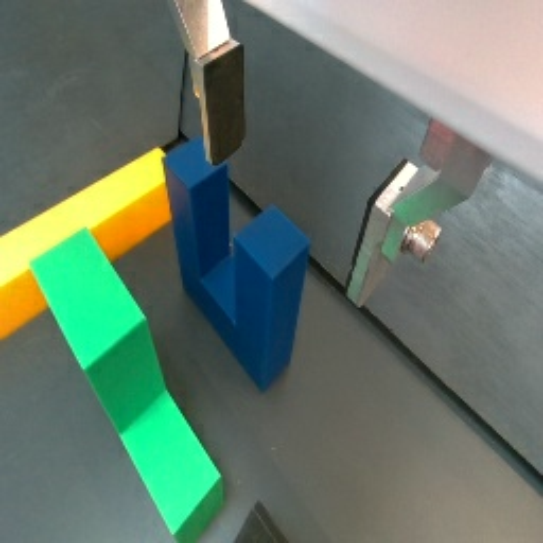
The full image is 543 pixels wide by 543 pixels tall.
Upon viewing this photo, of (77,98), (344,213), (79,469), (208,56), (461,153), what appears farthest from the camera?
(77,98)

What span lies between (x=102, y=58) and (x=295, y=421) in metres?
0.320

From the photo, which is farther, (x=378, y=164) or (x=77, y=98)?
(x=77, y=98)

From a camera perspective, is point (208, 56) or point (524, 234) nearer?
point (208, 56)

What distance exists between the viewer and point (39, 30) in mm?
301

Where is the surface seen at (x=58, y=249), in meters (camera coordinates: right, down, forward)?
(-0.106, -0.009, 0.168)

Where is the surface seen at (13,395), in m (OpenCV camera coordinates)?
(-0.177, 0.064, 0.232)

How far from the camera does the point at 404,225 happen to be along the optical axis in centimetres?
10.5

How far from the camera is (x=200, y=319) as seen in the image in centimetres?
27.2

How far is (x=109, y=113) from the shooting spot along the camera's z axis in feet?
1.109

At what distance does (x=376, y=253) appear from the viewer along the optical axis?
0.386 ft

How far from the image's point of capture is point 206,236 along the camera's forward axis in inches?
9.06

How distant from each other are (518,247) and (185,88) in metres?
0.345

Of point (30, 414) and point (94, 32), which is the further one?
point (94, 32)

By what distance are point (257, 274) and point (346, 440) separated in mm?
119

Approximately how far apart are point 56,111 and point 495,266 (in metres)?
0.387

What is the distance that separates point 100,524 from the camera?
0.197 m

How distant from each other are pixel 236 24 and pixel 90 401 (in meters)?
0.307

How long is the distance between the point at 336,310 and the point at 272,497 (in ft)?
0.410

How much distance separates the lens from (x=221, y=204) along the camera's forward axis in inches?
8.94

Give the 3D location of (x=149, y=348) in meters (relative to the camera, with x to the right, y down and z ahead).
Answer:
(-0.058, 0.028, 0.165)

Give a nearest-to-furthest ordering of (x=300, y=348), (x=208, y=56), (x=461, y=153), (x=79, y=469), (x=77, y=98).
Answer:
(x=461, y=153), (x=208, y=56), (x=79, y=469), (x=300, y=348), (x=77, y=98)

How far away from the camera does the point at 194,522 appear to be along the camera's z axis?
17.6cm
